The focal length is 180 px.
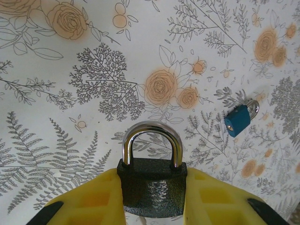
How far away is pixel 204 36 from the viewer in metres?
0.207

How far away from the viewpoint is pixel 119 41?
6.61 inches

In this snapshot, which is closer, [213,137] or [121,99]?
[121,99]

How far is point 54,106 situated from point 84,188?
0.112 m

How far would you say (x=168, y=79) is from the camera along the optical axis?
8.03 inches

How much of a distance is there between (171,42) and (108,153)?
137mm

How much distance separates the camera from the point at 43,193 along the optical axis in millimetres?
182

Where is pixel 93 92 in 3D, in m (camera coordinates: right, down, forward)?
(-0.055, -0.020, 0.172)

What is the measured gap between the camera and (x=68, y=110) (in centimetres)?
16.7

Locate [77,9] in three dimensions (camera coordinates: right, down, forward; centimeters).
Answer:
(-6.0, -8.3, 14.5)

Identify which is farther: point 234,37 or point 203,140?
point 203,140

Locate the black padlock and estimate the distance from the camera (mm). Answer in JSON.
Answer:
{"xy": [151, 199], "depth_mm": 84}

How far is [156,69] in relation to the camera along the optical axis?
19.4 centimetres

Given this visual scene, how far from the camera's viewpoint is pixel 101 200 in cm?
7.2

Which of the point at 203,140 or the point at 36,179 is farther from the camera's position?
the point at 203,140

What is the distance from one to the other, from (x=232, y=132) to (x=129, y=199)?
226 millimetres

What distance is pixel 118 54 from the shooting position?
0.171m

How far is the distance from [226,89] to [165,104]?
0.317ft
